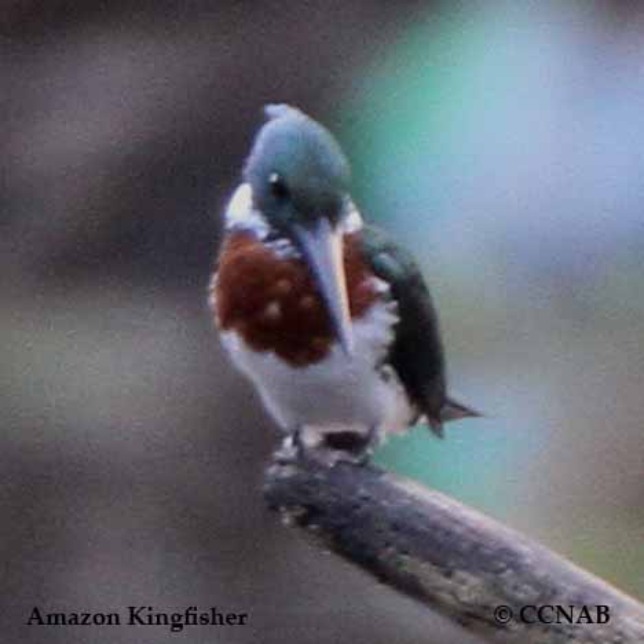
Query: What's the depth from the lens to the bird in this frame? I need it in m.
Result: Approximately 1.56 m.
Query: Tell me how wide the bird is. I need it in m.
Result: Approximately 0.10 m.
